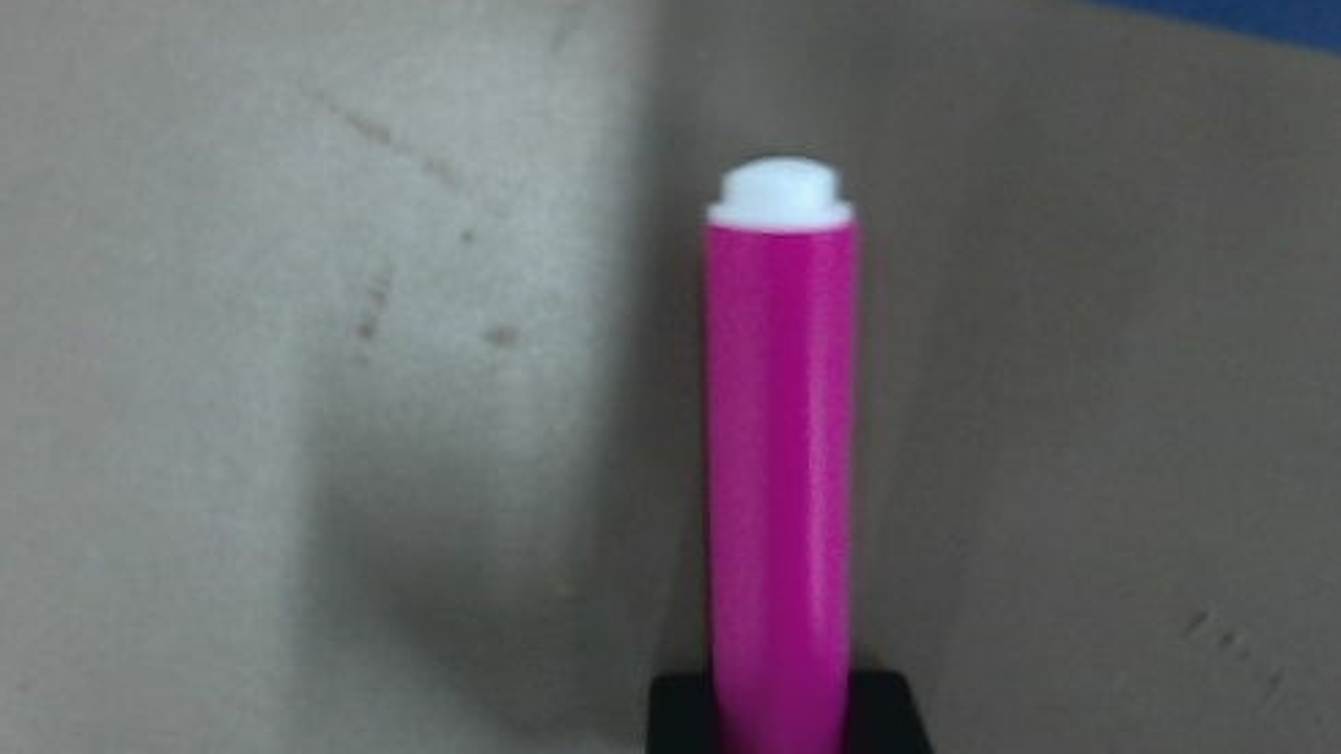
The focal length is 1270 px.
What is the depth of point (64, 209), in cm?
14.0
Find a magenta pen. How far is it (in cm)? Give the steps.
Position in the image: (780, 237)
Opposite edges: (711, 555), (846, 555)
Span in the image = 846 - 711 = 135 px
True span ≈ 1.5 cm
Depth = focal length · true span / span in the image = 1270 · 1.5 / 135 = 14.1 cm
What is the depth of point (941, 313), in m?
0.15
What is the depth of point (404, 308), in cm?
14.4
